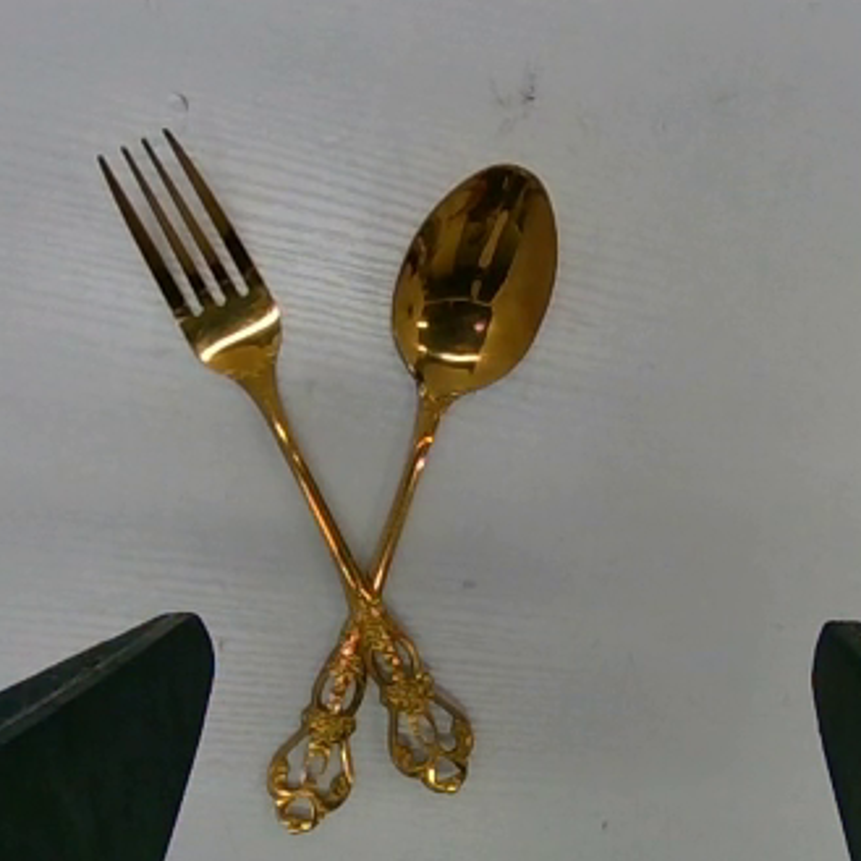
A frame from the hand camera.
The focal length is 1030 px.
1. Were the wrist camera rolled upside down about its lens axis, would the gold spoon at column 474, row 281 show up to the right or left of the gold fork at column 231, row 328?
left
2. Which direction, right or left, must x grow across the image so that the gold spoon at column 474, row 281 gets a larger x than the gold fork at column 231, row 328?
right
